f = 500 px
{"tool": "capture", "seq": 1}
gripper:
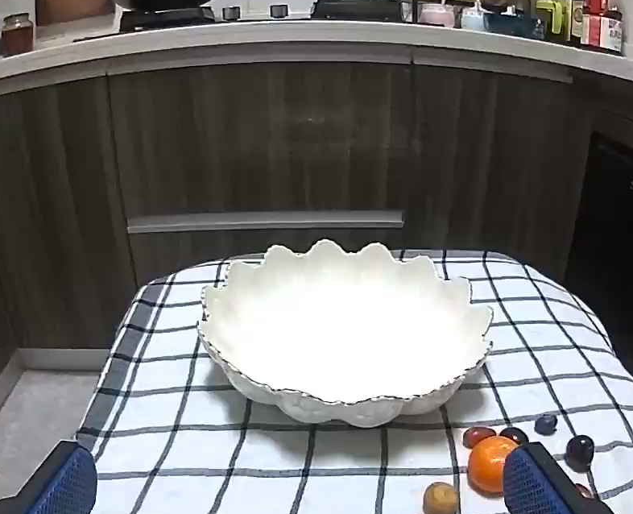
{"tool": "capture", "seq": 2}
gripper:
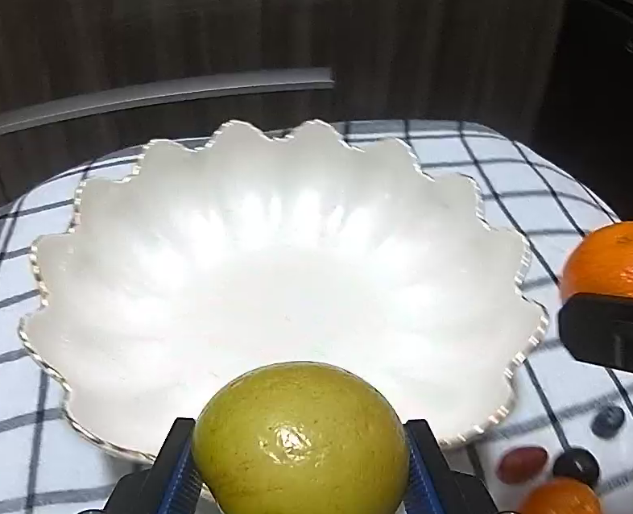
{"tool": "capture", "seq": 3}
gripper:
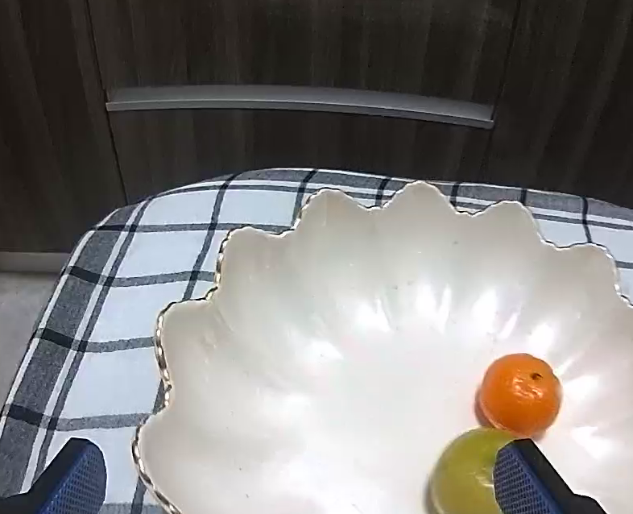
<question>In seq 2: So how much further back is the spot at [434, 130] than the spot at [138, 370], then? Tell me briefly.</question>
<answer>23.8 cm farther.</answer>
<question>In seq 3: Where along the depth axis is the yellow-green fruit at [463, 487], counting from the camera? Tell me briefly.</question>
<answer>Roughly 18.2 cm from the viewpoint.</answer>
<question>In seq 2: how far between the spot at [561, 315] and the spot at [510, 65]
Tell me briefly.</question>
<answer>Just about 83.8 cm.</answer>
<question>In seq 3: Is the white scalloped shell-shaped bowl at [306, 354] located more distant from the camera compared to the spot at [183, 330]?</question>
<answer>yes</answer>
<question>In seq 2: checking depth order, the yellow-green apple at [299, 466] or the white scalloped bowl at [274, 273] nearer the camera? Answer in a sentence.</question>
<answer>The yellow-green apple is nearer.</answer>
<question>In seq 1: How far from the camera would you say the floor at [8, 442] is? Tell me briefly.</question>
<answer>Maybe 92.3 cm.</answer>
